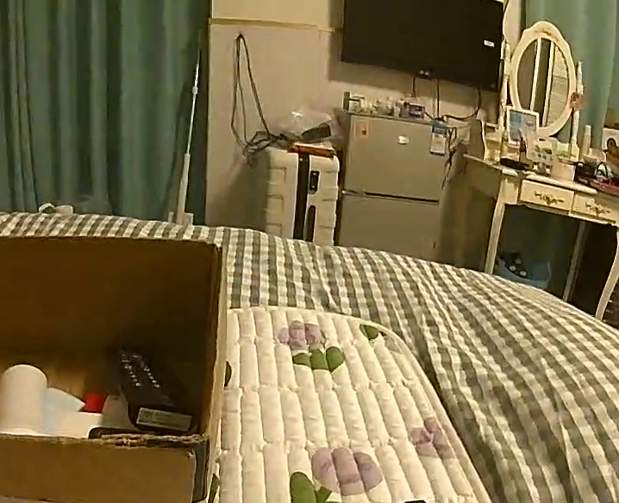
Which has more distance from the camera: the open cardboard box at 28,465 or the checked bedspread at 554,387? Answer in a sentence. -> When the checked bedspread at 554,387 and the open cardboard box at 28,465 are compared by camera distance, the farther is the checked bedspread.
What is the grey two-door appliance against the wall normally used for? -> Keeping food and drinks cold
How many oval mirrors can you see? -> Just one
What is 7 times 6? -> It's 42
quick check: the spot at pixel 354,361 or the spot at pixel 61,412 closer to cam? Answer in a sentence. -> Checking the spot at pixel 354,361 against the spot at pixel 61,412, the one with less depth is the spot at pixel 61,412.
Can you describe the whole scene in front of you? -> I'm looking across a bedroom from over a bed with a checked cover, with a floral quilted pad and an open cardboard box in the foreground. Against the far wall are a white suitcase, some furniture and appliances, and a screen mounted on the wall. Green curtains hang at the sides of the room.
